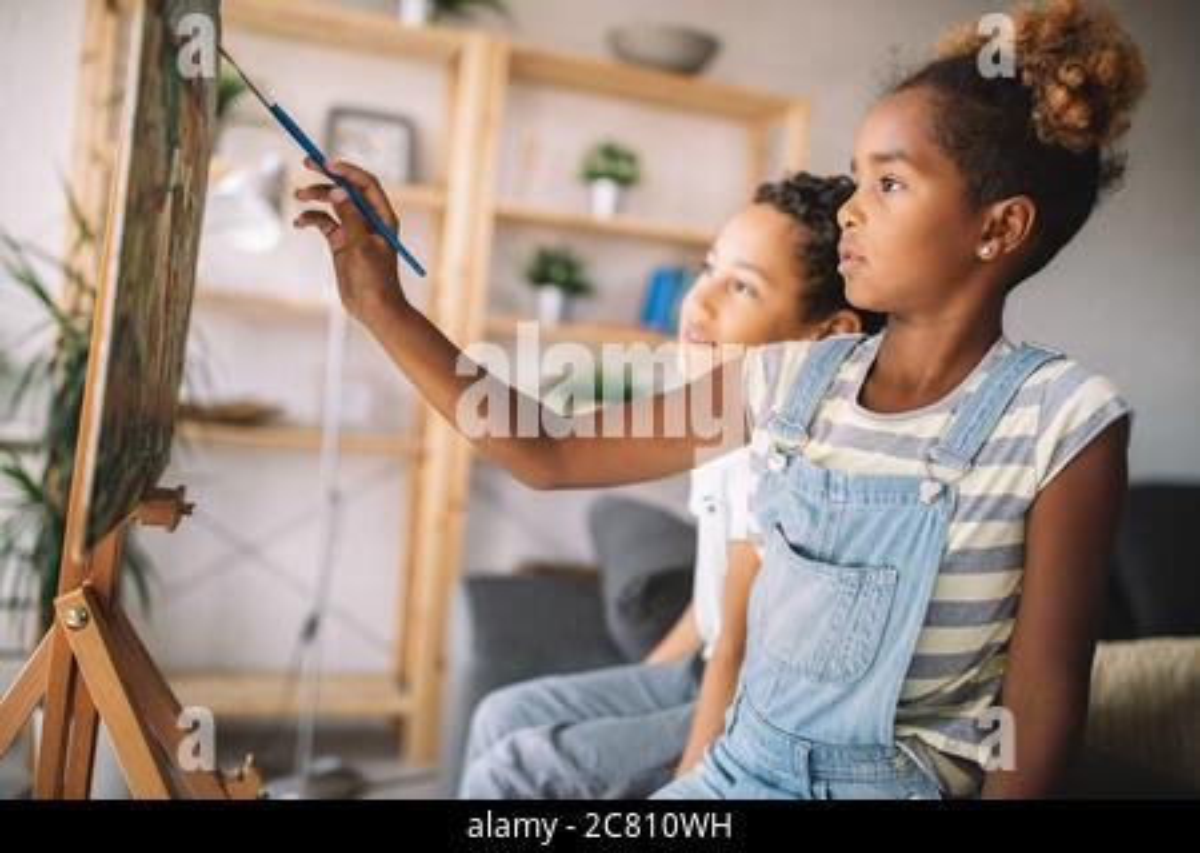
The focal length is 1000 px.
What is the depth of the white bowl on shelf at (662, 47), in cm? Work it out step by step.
Opposite edges: (605, 37), (717, 56)
Physical size ≈ 28.4 cm
Apparent size = √((717 − 605)² + (56 − 37)²) = 114 px
Depth = focal length × physical size ÷ apparent size = 1000 × 28.4 ÷ 114 = 249.1 cm
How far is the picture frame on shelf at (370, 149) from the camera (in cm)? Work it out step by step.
Opposite edges: (323, 144), (417, 144)
Physical size ≈ 23.3 cm
Apparent size = 417 − 323 = 94 px
Depth = focal length × physical size ÷ apparent size = 1000 × 23.3 ÷ 94 = 247.9 cm
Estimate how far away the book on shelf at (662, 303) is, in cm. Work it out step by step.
Opposite edges: (675, 264), (653, 331)
Physical size ≈ 18.0 cm
Apparent size = √((675 − 653)² + (331 − 264)²) = 71 px
Depth = focal length × physical size ÷ apparent size = 1000 × 18.0 ÷ 71 = 253.5 cm
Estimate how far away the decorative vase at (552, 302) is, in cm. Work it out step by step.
Opposite edges: (551, 284), (551, 325)
Physical size ≈ 10.3 cm
Apparent size = 325 − 284 = 41 px
Depth = focal length × physical size ÷ apparent size = 1000 × 10.3 ÷ 41 = 251.2 cm
